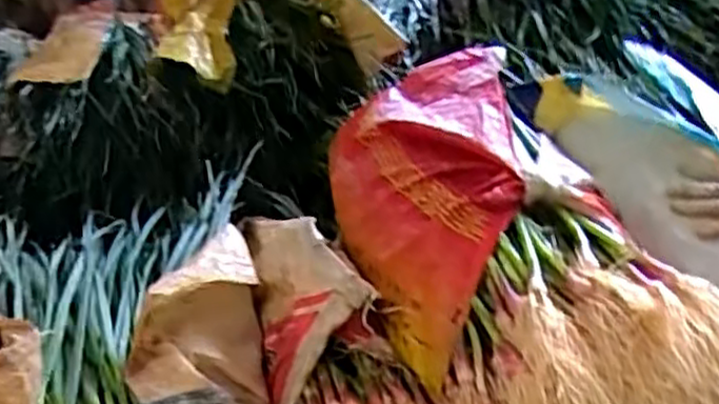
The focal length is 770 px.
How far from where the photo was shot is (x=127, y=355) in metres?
0.827

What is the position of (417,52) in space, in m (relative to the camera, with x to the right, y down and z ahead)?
(0.109, -0.283, 1.449)

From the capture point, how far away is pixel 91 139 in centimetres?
123.9

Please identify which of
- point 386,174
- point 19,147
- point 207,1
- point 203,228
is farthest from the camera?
point 207,1

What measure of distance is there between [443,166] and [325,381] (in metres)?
0.262

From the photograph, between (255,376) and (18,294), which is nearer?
(255,376)

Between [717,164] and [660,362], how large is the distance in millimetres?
390

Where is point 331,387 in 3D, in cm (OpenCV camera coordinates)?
(-2.9, 19.1, 78.5)

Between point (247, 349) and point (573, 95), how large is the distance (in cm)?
55.8

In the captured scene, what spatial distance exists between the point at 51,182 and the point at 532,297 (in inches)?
33.89

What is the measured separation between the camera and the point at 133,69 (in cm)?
131.5

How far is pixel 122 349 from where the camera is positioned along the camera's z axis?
2.707 feet

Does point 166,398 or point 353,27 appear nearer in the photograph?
point 166,398

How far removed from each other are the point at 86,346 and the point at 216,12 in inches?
38.08

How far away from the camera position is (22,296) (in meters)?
0.942

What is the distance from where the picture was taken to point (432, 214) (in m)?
0.813

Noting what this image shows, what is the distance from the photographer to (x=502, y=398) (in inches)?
26.08

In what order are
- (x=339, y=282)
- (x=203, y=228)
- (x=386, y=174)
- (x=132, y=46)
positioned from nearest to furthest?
1. (x=339, y=282)
2. (x=386, y=174)
3. (x=203, y=228)
4. (x=132, y=46)

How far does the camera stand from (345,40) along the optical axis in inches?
54.27

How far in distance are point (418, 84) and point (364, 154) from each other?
157mm

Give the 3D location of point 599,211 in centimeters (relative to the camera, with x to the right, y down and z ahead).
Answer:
(24.7, 1.0, 79.9)

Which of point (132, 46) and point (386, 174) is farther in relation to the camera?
point (132, 46)

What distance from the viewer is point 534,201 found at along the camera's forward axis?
2.586 ft
